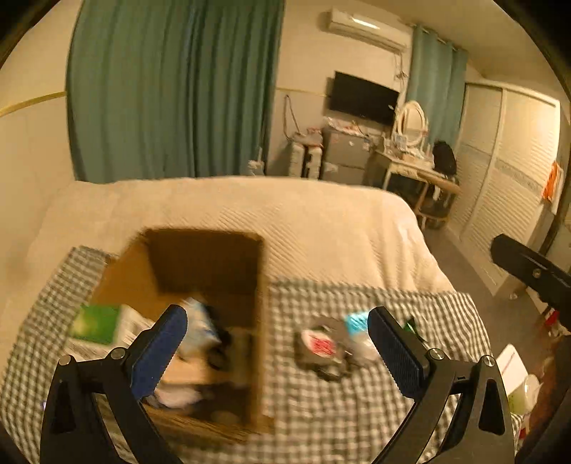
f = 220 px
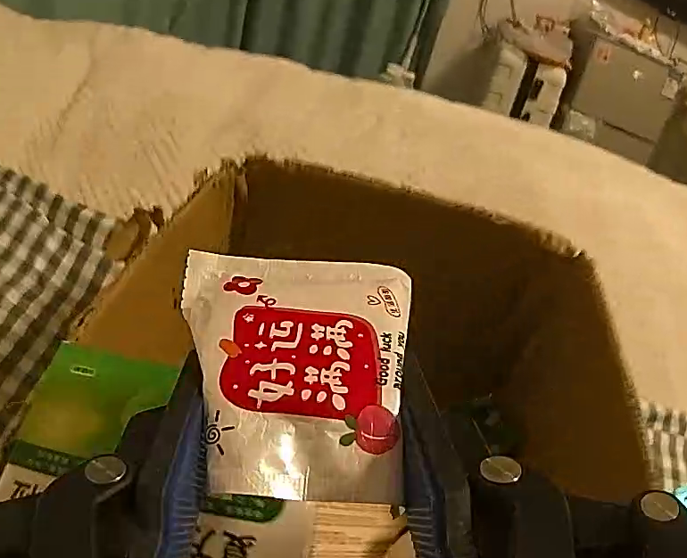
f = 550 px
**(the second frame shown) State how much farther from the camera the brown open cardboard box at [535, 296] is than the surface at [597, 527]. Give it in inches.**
9.5 inches

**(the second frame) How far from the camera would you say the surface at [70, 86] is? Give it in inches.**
19.8 inches

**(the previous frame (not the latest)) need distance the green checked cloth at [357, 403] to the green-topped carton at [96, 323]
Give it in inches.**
14.3 inches

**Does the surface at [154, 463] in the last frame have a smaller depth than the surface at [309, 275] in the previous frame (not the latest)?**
yes

